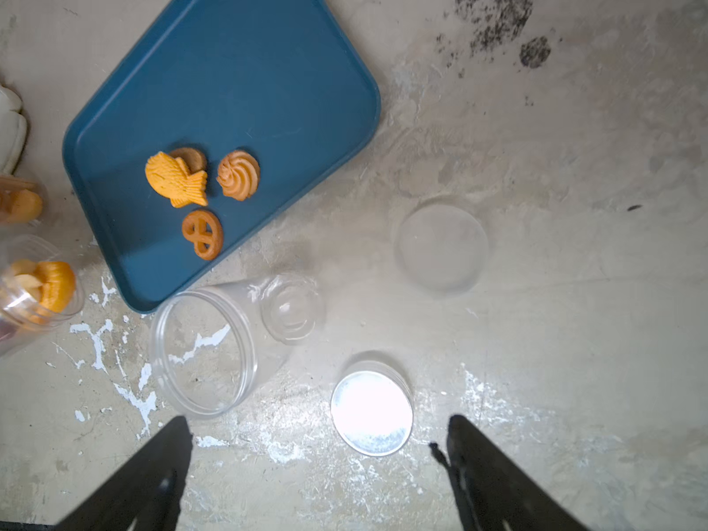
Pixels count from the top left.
Suppose a radar at the camera lens pinged once. Would the echo off the cookies at (x=176, y=178) arrive before the echo off the empty jar at (x=205, y=354)? no
Would telling the robot to swing its gripper leftward in the camera frame send it toward it or away from it, with respect to the empty jar at (x=205, y=354)? toward it
Would an on-camera flash light the cookies at (x=176, y=178) more strongly than the empty jar at (x=205, y=354)? no
Rotate the picture 90 degrees clockwise: which edge, top or bottom, is the cookies at (x=176, y=178) now closer to? top
